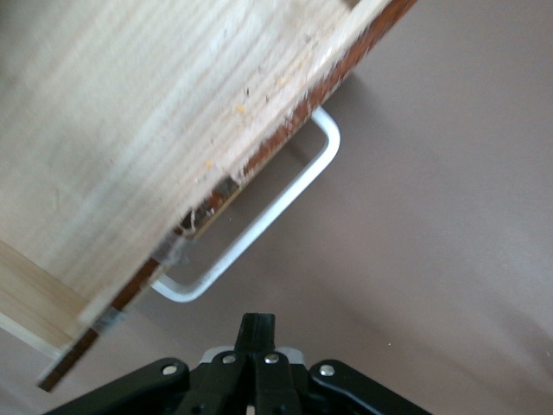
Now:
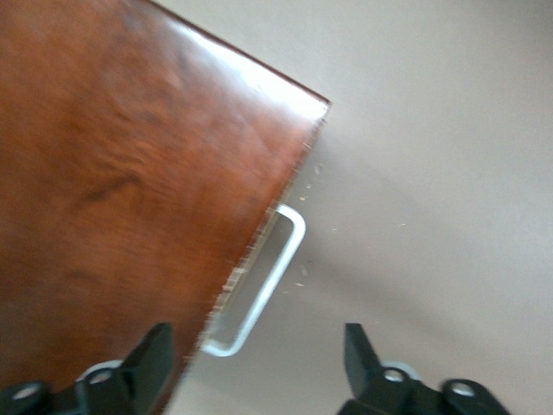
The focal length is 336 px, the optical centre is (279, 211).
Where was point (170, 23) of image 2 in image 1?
out of view
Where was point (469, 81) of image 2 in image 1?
out of view
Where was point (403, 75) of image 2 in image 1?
out of view
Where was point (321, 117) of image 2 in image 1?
out of view
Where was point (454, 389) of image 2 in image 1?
on the gripper
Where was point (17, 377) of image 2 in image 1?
out of view
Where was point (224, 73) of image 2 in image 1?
out of view
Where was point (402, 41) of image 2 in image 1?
out of view
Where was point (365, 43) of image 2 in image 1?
out of view
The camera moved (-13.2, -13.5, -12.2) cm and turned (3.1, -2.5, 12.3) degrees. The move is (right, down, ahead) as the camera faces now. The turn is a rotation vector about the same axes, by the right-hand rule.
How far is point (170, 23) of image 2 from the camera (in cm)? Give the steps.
In image 1: out of view, so can't triangulate
Depth by eye ≈ 22.7 cm
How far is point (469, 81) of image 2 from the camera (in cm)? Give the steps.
In image 1: out of view, so can't triangulate
Depth by eye ≈ 42.5 cm
